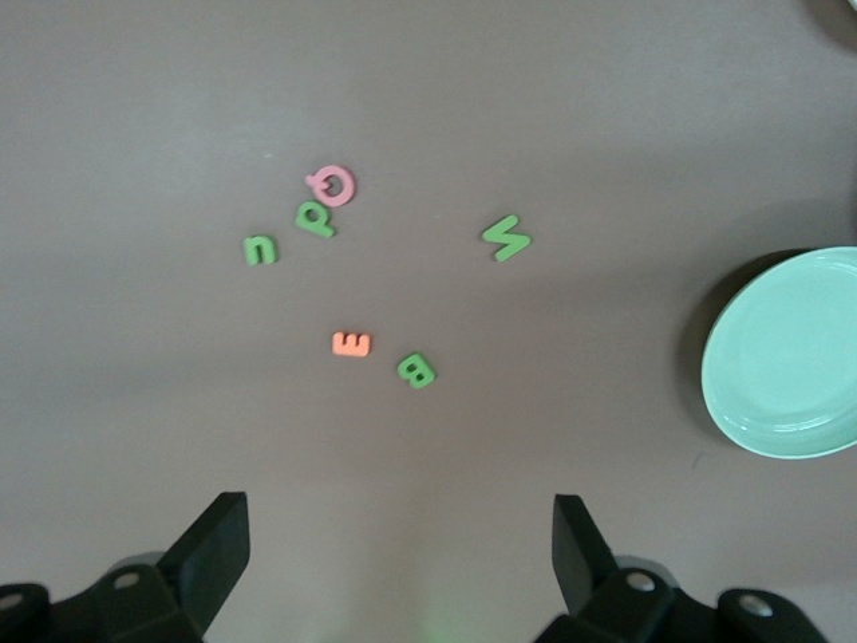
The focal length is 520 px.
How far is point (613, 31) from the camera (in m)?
0.393
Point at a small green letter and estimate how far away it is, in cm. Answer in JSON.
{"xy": [415, 369], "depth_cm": 48.0}
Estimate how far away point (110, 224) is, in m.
0.445
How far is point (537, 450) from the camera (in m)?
0.512
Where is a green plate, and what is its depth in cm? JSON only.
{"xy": [781, 348], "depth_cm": 47.0}
